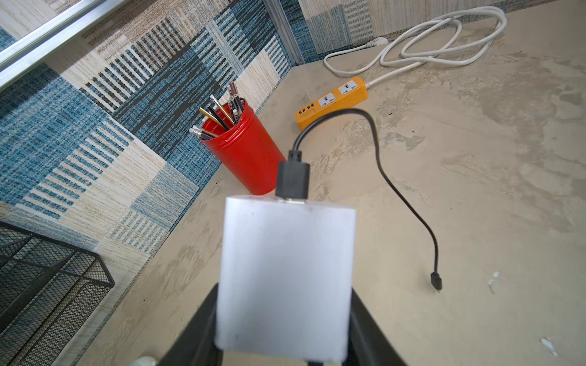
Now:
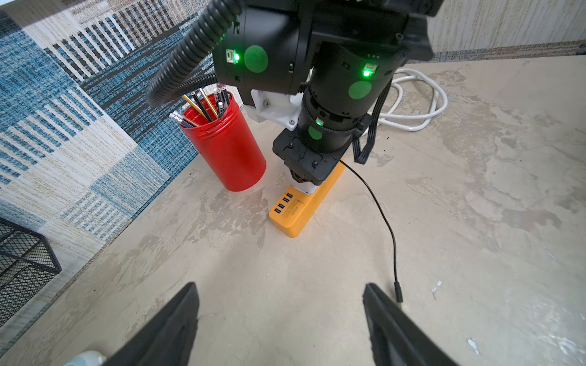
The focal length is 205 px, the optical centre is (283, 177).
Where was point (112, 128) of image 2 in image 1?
[143, 150]
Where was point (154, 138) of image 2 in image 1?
[181, 154]
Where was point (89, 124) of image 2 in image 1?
[123, 150]
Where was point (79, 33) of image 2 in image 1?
[105, 69]
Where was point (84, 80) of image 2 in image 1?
[115, 110]
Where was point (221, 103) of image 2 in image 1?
[235, 111]
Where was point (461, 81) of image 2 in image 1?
[498, 38]
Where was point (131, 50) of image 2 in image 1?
[151, 75]
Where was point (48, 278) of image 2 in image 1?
[105, 292]
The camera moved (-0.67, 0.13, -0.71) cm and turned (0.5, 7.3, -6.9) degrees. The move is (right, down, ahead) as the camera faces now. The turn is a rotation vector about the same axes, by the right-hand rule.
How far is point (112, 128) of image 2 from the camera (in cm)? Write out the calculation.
Same point in image 1: (143, 150)
Lens distortion: small
With the camera's turn undone = (143, 150) rotated by (-0.5, -7.3, 6.9) degrees = (106, 129)
Shift in x = 106 - 112 = -6 px, too small to triangulate
Depth ≈ 44.6 cm
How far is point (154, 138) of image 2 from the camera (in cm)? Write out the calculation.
Same point in image 1: (181, 154)
Lens distortion: small
With the camera's turn undone = (181, 154) rotated by (-0.5, -7.3, 6.9) degrees = (150, 140)
Shift in x = 150 - 154 = -4 px, too small to triangulate
Depth ≈ 51.4 cm
